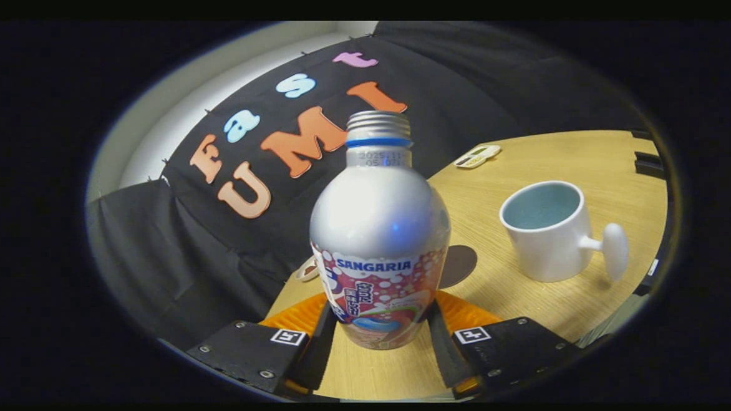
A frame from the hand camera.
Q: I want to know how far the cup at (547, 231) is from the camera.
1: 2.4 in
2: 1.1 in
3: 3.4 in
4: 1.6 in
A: 3
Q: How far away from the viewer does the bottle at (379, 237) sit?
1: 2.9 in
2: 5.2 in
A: 1
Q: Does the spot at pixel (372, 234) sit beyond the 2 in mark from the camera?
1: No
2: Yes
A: 2
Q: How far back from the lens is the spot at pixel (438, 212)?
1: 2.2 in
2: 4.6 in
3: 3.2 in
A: 3
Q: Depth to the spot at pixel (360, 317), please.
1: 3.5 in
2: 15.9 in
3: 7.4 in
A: 1
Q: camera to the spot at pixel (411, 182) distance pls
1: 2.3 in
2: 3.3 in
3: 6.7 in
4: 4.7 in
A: 2
